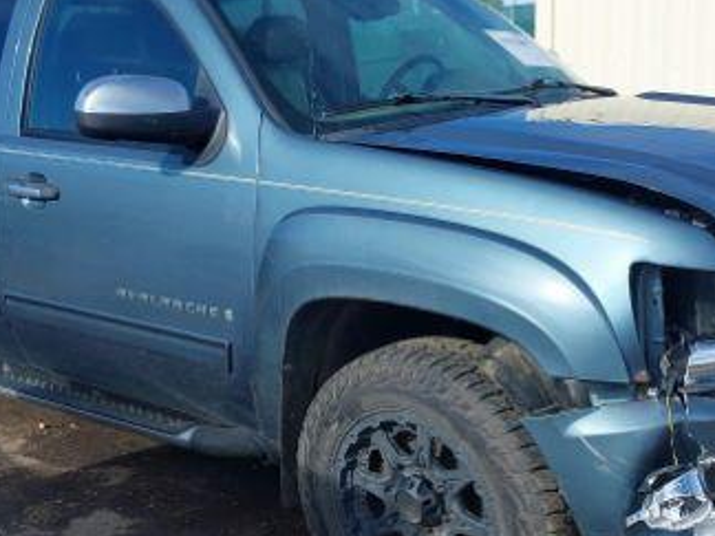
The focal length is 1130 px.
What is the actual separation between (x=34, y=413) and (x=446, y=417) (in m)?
2.83

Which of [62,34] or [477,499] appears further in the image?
[62,34]

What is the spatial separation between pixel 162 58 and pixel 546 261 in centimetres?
152

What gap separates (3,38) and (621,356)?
2524 mm

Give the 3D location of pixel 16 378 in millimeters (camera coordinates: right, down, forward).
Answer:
(-1273, 412, 4161)

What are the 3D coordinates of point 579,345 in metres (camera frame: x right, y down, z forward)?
(0.49, 0.17, 2.49)

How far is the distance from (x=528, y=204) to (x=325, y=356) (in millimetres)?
865

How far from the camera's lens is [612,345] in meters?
2.47

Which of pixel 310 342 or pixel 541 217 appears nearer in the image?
pixel 541 217

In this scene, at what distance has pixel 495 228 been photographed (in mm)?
2663

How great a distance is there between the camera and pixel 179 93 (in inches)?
124

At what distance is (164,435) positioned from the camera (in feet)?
11.6

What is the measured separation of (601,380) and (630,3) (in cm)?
753

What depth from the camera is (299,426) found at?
10.7 feet

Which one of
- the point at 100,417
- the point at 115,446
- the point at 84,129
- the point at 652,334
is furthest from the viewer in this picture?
the point at 115,446

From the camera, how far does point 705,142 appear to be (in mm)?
2996

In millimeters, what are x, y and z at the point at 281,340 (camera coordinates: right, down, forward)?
(-211, 202, 3107)

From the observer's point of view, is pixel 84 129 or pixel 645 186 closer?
pixel 645 186

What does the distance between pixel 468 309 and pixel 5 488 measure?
7.55ft

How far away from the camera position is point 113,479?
4.23 meters

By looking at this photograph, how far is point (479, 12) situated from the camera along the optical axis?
4.24 m

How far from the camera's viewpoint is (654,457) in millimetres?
2460

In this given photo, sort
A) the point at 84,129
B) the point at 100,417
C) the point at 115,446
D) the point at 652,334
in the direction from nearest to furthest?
the point at 652,334 → the point at 84,129 → the point at 100,417 → the point at 115,446
